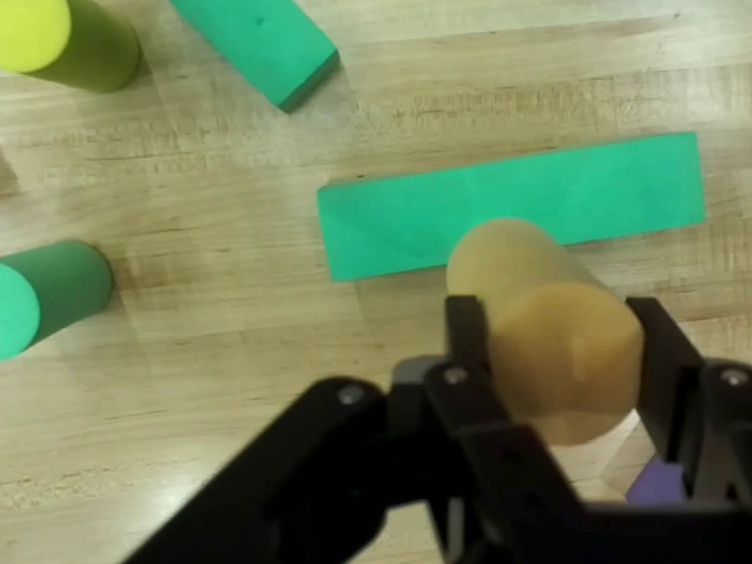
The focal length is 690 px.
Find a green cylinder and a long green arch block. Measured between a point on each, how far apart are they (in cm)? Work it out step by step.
Green cylinder: at (19, 295), depth: about 26.2 cm
Long green arch block: at (612, 190), depth: about 27.0 cm
Gap in the image plane: about 23.1 cm
Depth gap = 27.0 - 26.2 = 0.8 cm
Distance = sqrt(gap in the image plane^2 + depth gap^2) = sqrt(23.1^2 + 0.8^2) = 23.1 cm
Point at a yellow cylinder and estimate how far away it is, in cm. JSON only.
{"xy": [43, 32], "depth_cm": 24.8}
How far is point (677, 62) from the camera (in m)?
0.34
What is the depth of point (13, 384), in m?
0.34
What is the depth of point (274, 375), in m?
0.35
